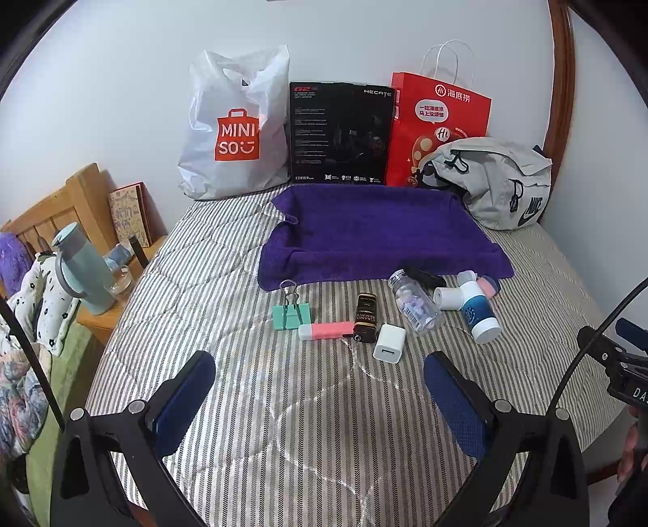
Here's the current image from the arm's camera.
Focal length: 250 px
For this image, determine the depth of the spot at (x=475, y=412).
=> Around 6.2 cm
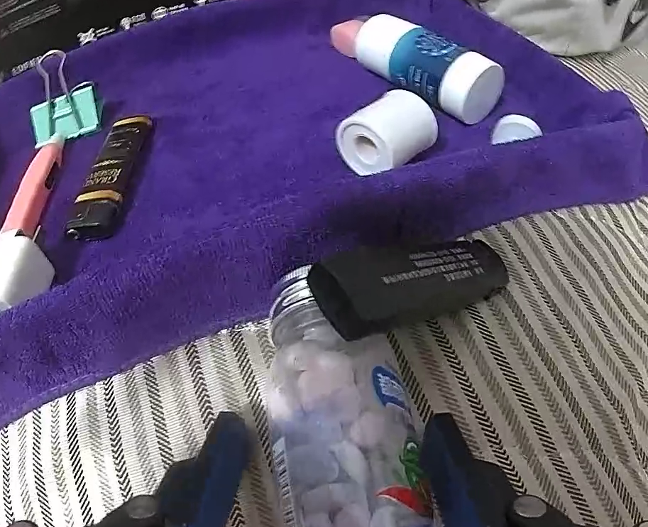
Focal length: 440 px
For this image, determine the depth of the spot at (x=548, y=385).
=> Around 12.5 cm
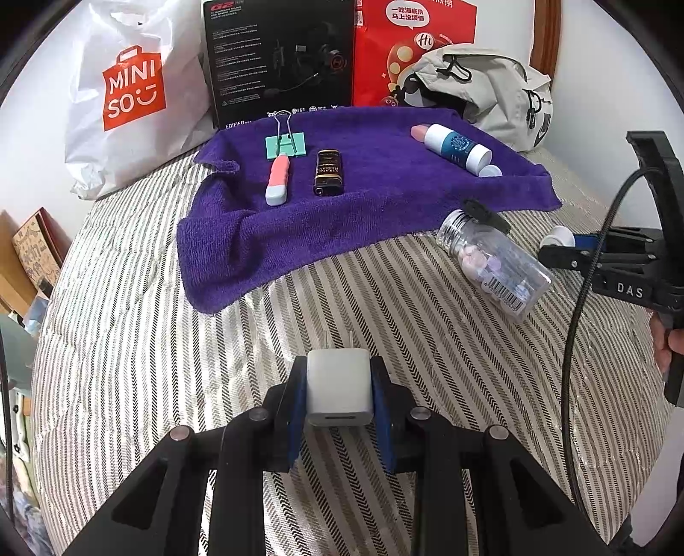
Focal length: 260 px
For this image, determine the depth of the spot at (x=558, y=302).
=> Around 14.9 cm
